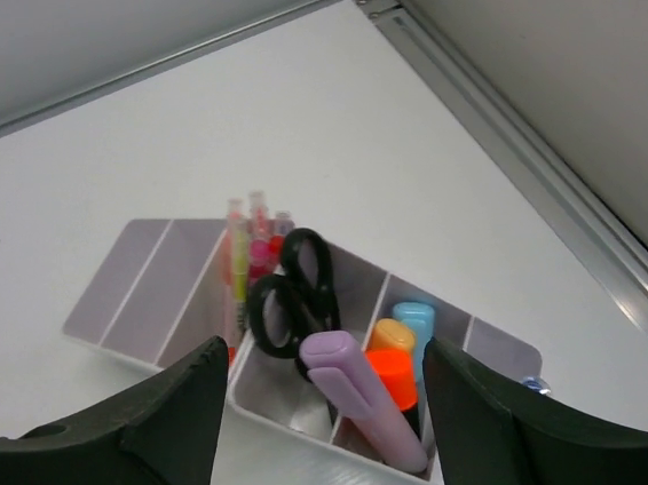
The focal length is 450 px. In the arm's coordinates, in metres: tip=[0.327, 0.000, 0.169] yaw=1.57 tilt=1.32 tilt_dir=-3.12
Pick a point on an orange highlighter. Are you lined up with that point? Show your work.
Orange highlighter: at (390, 363)
Going straight down, the gripper lands at: (332, 368)
Error right in the image ≈ 0.023 m
Error up in the image ≈ 0.012 m
Image right, in the arm's axes = (cos(yaw), sin(yaw)) = (cos(1.57), sin(1.57)) = (0.001, 1.000)
Image up, in the arm's axes = (-sin(yaw), cos(yaw)) = (-1.000, 0.001)
Move = error right · image right + error up · image up = 0.023 · (0.001, 1.000) + 0.012 · (-1.000, 0.001) = (-0.012, 0.023) m
Target = tip + move = (0.327, 0.000) + (-0.012, 0.023) = (0.315, 0.023) m
Distance to move = √((-0.012)² + 0.023²) = 0.026 m
Lined up (within 0.02 m)? 0.026 ≥ 0.02, so no
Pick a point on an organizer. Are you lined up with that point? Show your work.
Organizer: at (151, 302)
Going straight down, the gripper lands at: (332, 368)
Error right in the image ≈ -0.117 m
Error up in the image ≈ 0.064 m
Image right, in the arm's axes = (cos(yaw), sin(yaw)) = (cos(1.57), sin(1.57)) = (0.001, 1.000)
Image up, in the arm's axes = (-sin(yaw), cos(yaw)) = (-1.000, 0.001)
Move = error right · image right + error up · image up = -0.117 · (0.001, 1.000) + 0.064 · (-1.000, 0.001) = (-0.064, -0.117) m
Target = tip + move = (0.327, 0.000) + (-0.064, -0.117) = (0.263, -0.117) m
Distance to move = √((-0.064)² + (-0.117)²) = 0.133 m
Lined up (within 0.02 m)? 0.133 ≥ 0.02, so no
